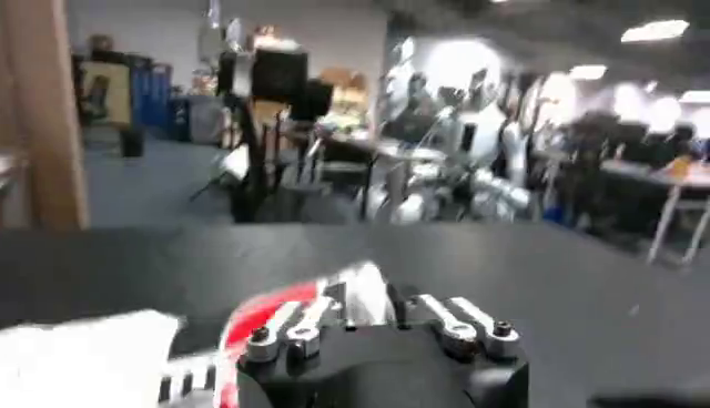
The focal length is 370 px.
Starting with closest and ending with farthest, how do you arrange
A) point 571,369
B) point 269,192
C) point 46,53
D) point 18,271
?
point 571,369 < point 18,271 < point 46,53 < point 269,192

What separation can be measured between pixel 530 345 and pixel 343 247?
27.2cm

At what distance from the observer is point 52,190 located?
3.075ft

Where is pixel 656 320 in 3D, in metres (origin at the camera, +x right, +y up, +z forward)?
(0.365, -0.140, 0.436)

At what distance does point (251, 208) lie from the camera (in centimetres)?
165.5

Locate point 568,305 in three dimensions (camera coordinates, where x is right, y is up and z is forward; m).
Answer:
(0.266, -0.125, 0.447)

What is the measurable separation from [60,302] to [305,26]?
708.6 centimetres

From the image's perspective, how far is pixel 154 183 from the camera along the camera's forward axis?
3669 millimetres

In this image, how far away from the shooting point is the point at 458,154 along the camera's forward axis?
2126mm

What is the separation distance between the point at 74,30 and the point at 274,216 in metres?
6.953

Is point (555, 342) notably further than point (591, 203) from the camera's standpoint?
No

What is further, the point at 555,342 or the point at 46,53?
the point at 46,53

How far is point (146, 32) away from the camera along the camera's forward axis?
6280 millimetres

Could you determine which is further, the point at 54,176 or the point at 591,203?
the point at 591,203

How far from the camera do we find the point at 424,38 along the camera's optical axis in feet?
21.445

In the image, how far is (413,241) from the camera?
0.597m

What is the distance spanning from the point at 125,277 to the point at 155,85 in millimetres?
7140

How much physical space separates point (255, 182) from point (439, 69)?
5.839 m

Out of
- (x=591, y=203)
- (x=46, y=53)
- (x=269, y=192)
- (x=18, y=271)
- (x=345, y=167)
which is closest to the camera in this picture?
(x=18, y=271)

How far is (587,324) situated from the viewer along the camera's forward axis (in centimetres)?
40.9

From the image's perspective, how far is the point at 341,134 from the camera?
2.144m

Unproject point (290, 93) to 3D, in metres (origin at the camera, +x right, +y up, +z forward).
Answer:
(-0.396, 0.701, 2.319)

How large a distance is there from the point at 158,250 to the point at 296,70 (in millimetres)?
2033
